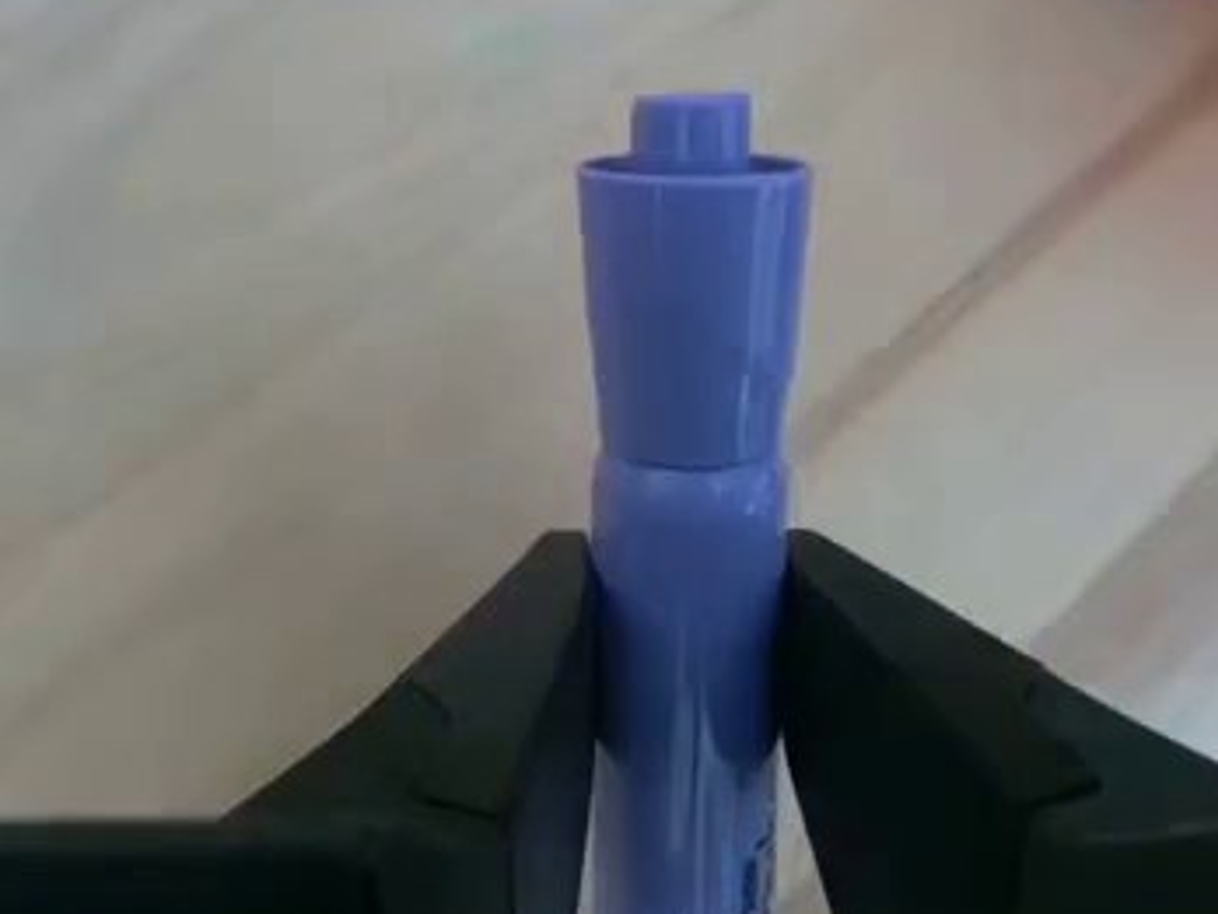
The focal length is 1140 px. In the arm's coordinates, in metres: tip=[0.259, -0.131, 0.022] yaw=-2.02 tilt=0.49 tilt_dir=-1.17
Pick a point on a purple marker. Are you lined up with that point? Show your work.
Purple marker: pixel (684, 488)
Going straight down, the gripper lands at: (667, 568)
Offset right in the image ≈ -0.008 m
Offset up in the image ≈ 0.010 m
Image right, in the arm's axes = (cos(yaw), sin(yaw)) = (cos(-2.02), sin(-2.02)) = (-0.434, -0.901)
Image up, in the arm's axes = (-sin(yaw), cos(yaw)) = (0.901, -0.434)
Move = offset right × image right + offset up × image up = -0.008 × (-0.434, -0.901) + 0.010 × (0.901, -0.434) = (0.012, 0.003) m
New position = tip + move = (0.259, -0.131) + (0.012, 0.003) = (0.271, -0.128) m
Length of the move = √(0.012² + 0.003²) = 0.012 m
Lined up (within 0.02 m)? 0.012 < 0.02, so yes
